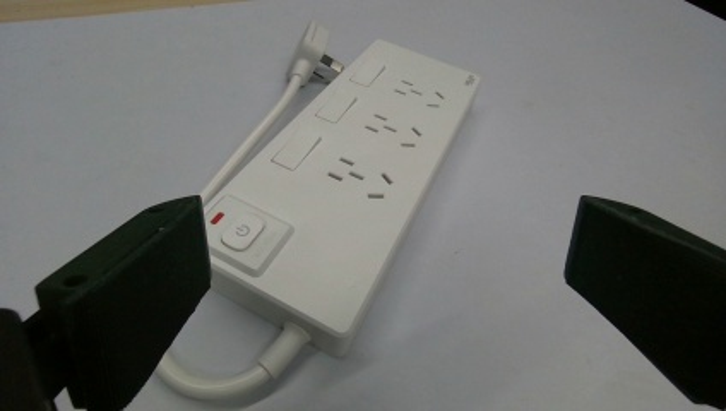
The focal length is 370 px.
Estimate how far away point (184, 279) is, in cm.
7.9
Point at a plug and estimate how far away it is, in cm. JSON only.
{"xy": [314, 62], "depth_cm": 25.5}
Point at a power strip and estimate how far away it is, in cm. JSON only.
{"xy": [310, 213], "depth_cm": 17.5}
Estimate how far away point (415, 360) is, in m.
0.162
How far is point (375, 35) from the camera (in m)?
0.333
